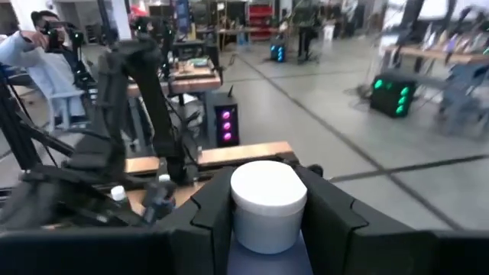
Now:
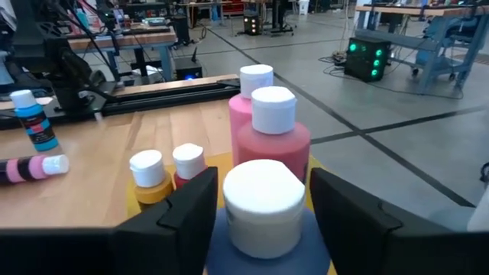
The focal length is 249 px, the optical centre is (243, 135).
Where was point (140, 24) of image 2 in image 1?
[186, 65]
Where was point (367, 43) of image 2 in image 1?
[393, 81]
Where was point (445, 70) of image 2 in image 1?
[472, 112]
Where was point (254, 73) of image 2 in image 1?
hidden
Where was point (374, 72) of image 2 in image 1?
[399, 109]
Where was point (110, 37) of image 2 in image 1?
[167, 84]
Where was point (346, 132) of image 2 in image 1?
[371, 171]
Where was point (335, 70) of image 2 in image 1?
[361, 104]
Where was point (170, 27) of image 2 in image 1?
[215, 73]
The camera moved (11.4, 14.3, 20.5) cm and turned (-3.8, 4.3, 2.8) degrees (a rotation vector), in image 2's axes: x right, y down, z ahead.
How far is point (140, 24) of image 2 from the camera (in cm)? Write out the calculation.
Same point in image 1: (186, 65)
Lens distortion: small
Corrected for the turn = (186, 65) rotated by (3.8, -4.3, -2.8) degrees = (161, 49)
Shift in y = 49 - 24 = 25 px
Pixels from centre = 49 - 135 = -86 px
Depth = (focal length * move down - pixels from centre * move ahead) / shift = (249 * 14.3 - (-86) * 20.5) / 25 = (3560.7 - (-1763)) / 25 = 5323.7 / 25 = 212.9 cm
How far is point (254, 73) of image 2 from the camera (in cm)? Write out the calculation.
Same point in image 1: hidden, so can't triangulate
Depth by eye ≈ 19.5 cm
